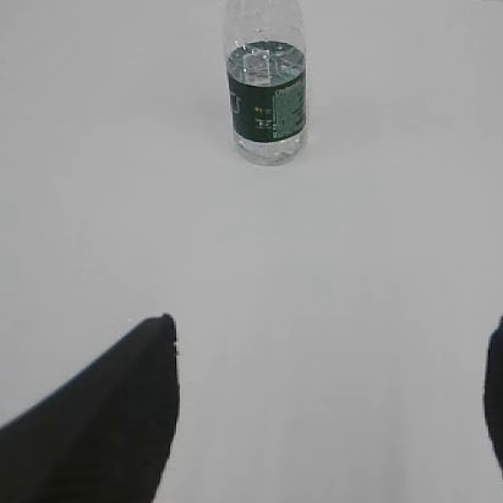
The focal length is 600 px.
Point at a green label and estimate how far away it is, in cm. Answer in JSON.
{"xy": [268, 114], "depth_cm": 46.4}
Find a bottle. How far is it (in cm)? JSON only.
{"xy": [263, 18], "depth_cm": 42.8}
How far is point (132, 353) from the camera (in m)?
0.11
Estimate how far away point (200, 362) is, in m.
0.38
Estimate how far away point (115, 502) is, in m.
0.09
